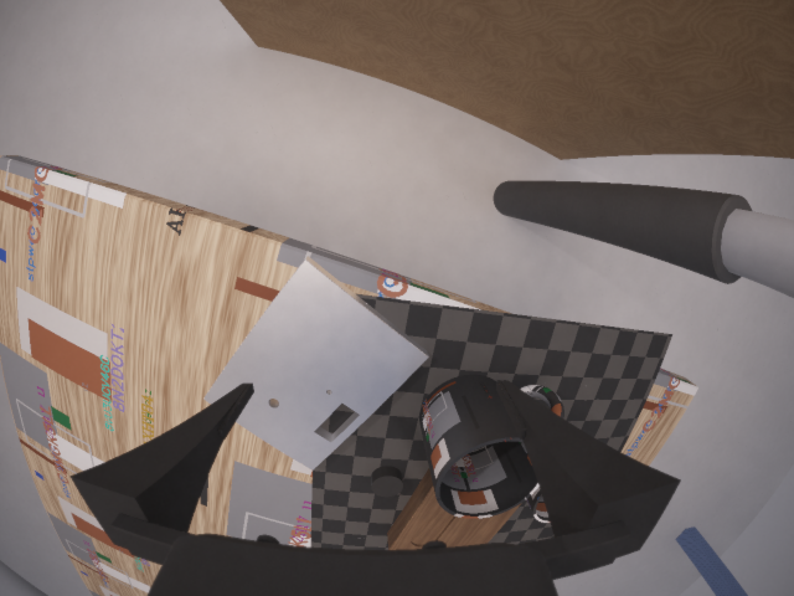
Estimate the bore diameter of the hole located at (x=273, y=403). 9 mm
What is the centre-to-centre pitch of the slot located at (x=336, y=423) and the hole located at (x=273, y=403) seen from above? 50 mm
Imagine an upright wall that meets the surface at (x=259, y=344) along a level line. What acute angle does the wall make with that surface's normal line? 0 deg
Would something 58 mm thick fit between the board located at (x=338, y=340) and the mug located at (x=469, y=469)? nope
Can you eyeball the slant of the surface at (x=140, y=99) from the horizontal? 0 deg
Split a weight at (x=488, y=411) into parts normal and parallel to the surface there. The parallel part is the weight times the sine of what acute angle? 90 deg
